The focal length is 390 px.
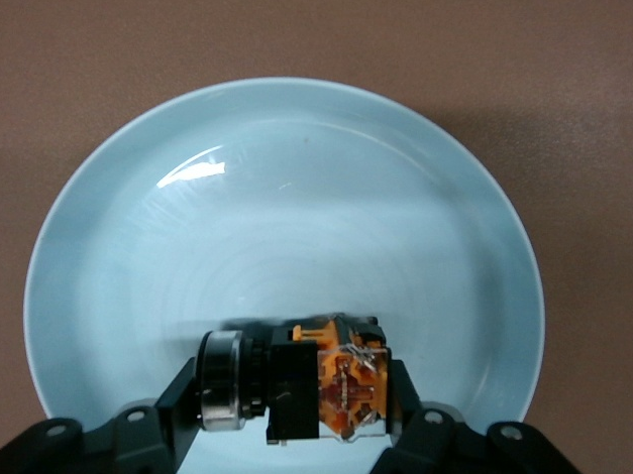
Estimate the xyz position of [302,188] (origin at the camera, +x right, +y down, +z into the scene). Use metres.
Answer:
(-0.005, -0.018, 0.145)

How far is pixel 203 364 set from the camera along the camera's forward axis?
0.132m

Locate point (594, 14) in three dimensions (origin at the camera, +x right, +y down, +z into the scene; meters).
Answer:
(0.098, -0.079, 0.138)

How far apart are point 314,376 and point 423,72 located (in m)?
0.114

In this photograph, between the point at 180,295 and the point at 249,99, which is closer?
the point at 249,99

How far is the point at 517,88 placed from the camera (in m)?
0.142

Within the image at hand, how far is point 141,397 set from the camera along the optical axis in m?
0.159

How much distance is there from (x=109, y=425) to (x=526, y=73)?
7.13 inches

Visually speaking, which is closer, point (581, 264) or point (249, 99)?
point (249, 99)

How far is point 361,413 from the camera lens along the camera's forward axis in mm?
133

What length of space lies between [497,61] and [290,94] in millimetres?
76

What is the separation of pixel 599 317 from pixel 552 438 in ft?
0.192

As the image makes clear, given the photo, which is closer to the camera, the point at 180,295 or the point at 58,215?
the point at 58,215

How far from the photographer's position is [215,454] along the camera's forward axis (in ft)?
0.548

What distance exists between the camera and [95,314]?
0.491 feet

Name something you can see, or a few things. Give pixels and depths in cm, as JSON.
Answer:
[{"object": "plate", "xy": [298, 175], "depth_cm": 14.4}, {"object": "switch", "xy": [317, 381], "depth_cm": 12.9}]

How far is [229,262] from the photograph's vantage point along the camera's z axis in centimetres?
15.2

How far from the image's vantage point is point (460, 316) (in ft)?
0.505
